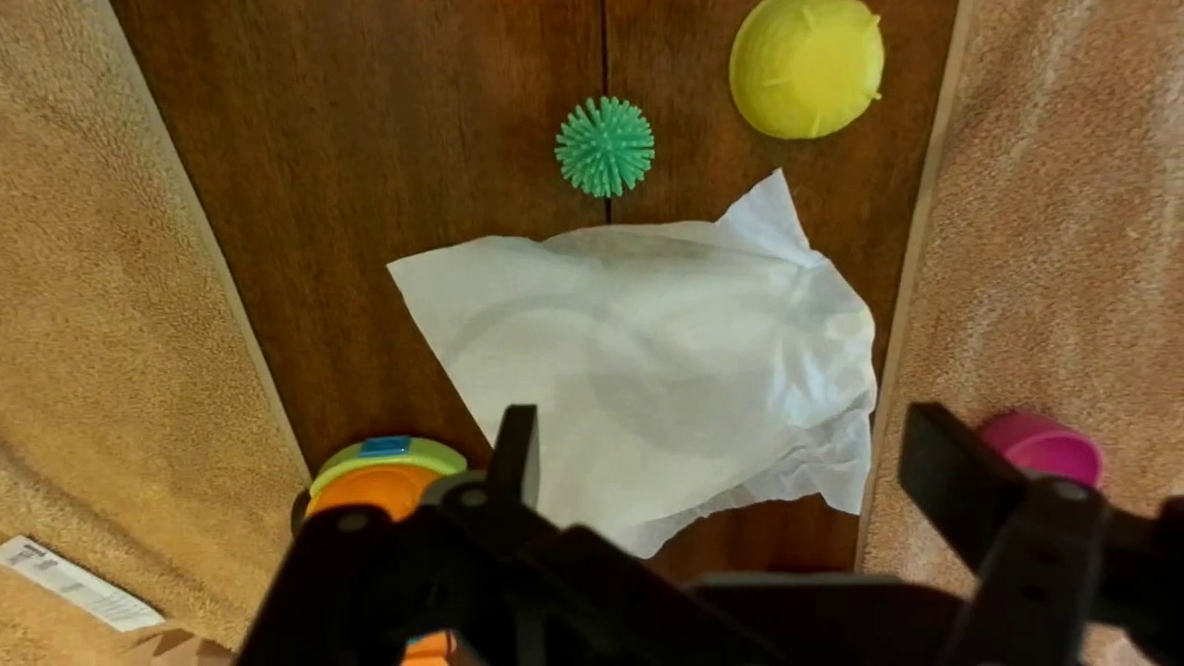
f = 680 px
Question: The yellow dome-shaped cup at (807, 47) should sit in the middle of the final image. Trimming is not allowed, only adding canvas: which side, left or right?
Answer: right

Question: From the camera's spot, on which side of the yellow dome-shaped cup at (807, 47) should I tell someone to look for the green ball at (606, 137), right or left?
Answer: left

